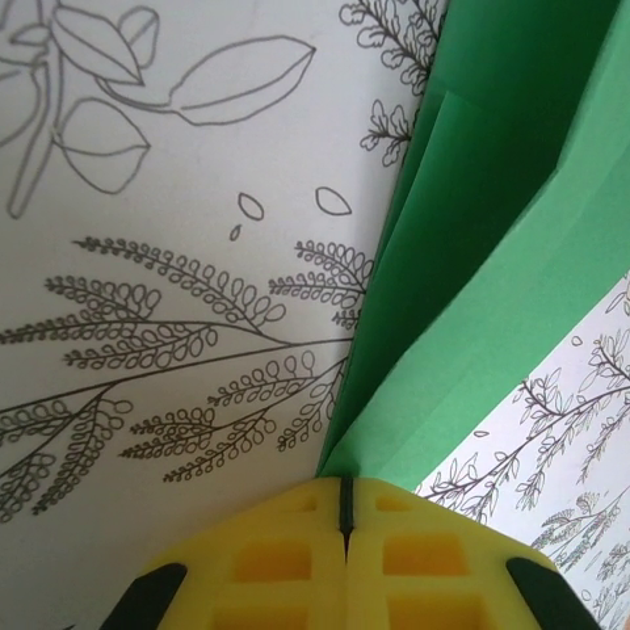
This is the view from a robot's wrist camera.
Measured from the fingertips, the green paper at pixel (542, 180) is 6.7 centimeters away.
